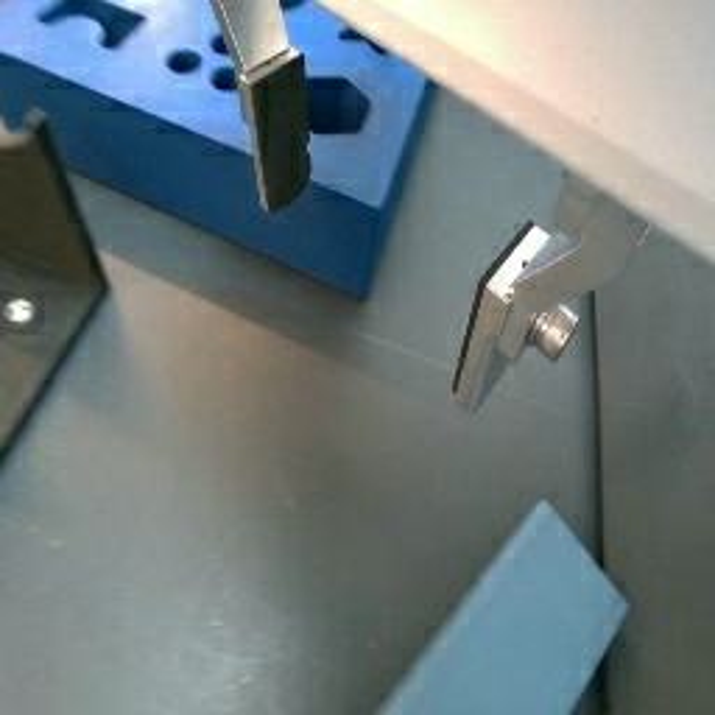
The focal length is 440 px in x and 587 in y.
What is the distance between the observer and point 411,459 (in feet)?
0.66

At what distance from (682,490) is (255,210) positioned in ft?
0.69

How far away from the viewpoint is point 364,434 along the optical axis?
203mm

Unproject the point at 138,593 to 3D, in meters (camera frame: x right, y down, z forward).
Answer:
(-0.080, 0.067, 0.164)

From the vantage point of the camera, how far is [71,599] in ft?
0.53

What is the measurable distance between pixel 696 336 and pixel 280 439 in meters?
0.19

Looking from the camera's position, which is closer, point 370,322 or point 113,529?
point 113,529

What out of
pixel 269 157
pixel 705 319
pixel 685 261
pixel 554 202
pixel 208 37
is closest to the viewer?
pixel 269 157

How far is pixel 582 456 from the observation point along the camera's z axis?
0.21 metres

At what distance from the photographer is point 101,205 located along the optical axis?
24.9 cm

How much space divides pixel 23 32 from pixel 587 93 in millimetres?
283

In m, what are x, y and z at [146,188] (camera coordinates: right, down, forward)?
(-0.114, -0.071, 0.243)

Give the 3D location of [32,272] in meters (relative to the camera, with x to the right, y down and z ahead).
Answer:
(-0.158, -0.032, 0.214)

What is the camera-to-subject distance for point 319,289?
9.36 inches

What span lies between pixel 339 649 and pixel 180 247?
17.5 centimetres

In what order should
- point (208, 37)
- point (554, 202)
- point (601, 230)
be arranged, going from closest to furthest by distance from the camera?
point (601, 230) → point (208, 37) → point (554, 202)

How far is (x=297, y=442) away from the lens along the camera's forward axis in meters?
0.20

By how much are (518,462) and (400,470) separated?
5.7 centimetres

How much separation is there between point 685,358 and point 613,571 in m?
0.08

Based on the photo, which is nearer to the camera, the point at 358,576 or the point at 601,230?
the point at 601,230

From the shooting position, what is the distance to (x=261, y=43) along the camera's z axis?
14.6cm

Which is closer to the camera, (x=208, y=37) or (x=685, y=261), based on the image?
(x=685, y=261)

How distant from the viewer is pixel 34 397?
0.622ft
